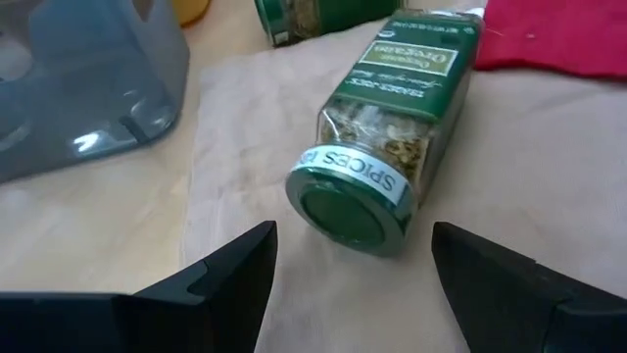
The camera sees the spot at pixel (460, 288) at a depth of 3 in.
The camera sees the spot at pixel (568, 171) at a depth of 5 in.
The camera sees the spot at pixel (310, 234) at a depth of 5 in.
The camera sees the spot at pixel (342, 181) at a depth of 4 in.
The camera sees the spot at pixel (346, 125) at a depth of 4 in.
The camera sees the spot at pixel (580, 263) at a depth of 4 in.
